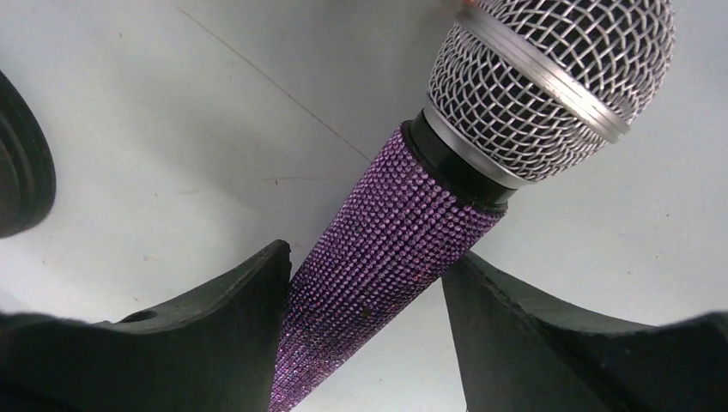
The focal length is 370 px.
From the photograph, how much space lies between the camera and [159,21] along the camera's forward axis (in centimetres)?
13.3

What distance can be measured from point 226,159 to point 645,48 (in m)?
0.140

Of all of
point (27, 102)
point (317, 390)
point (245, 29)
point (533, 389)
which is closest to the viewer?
point (533, 389)

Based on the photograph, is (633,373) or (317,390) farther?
(317,390)

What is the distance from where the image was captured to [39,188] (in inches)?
6.81

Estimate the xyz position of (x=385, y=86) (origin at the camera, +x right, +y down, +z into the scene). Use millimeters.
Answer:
(6, -42, 128)

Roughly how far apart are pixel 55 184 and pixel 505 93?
0.209 m

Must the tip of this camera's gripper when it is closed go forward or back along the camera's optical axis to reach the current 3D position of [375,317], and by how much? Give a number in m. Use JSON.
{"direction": "back", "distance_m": 0.031}

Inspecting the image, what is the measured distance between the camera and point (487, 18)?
7.6 cm

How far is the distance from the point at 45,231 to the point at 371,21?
20.5 cm

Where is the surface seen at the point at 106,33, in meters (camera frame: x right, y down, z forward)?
(-0.100, -0.067, 0.140)

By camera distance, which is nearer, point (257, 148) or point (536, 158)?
point (536, 158)

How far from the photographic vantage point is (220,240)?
17.4 centimetres

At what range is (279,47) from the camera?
129mm

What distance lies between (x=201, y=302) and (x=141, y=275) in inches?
5.57

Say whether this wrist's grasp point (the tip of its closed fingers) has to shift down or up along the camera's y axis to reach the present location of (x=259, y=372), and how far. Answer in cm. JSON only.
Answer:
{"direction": "down", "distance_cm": 3.1}

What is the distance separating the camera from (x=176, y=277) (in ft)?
0.629

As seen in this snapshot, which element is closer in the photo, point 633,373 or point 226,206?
point 633,373

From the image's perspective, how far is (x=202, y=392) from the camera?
0.071m

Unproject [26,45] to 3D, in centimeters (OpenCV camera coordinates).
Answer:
(-13.8, -6.6, 14.9)

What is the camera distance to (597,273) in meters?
0.142

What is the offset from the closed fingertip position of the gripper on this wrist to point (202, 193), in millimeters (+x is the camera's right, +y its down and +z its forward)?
(-73, -23, 15)

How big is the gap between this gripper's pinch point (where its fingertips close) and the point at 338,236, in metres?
0.038

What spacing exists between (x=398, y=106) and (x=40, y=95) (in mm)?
156

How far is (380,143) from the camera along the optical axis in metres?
0.137

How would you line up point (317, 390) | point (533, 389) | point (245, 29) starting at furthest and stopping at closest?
point (317, 390), point (245, 29), point (533, 389)

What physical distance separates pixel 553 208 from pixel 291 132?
10.2cm
